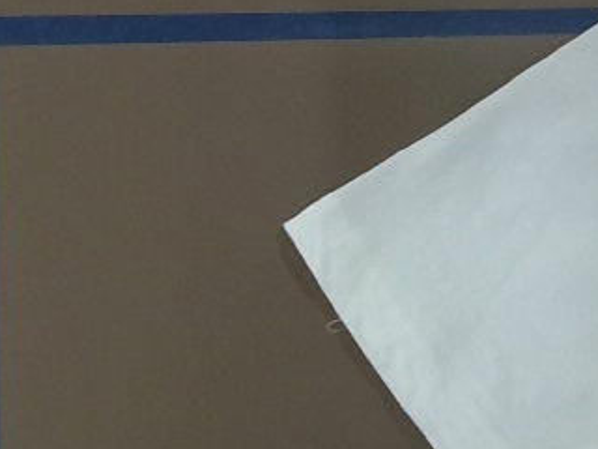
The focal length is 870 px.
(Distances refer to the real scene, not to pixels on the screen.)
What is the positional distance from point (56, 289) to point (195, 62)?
3.49 inches

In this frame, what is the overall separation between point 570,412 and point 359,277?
91 mm

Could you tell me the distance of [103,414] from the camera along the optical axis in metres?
0.285

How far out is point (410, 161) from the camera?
0.309 m

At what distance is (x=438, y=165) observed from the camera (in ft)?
1.021

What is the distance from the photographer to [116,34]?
0.288m

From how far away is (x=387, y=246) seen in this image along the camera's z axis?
12.04 inches

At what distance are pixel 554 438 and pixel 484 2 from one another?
158 millimetres

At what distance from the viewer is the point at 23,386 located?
0.279 meters

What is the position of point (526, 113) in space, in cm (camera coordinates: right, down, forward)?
(8.3, -4.1, 31.9)

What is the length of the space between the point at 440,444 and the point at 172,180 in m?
0.129

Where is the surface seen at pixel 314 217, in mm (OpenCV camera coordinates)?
(5, -2, 300)

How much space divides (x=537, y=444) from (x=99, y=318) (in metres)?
0.158

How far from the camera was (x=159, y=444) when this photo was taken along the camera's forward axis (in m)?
0.289

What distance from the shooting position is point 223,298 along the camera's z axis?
0.967 feet

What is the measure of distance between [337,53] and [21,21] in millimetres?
109

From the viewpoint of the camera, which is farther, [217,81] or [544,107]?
[544,107]

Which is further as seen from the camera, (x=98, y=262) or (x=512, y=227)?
(x=512, y=227)

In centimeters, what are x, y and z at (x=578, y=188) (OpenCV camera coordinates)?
(10.2, -1.4, 32.3)

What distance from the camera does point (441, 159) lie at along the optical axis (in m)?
0.312
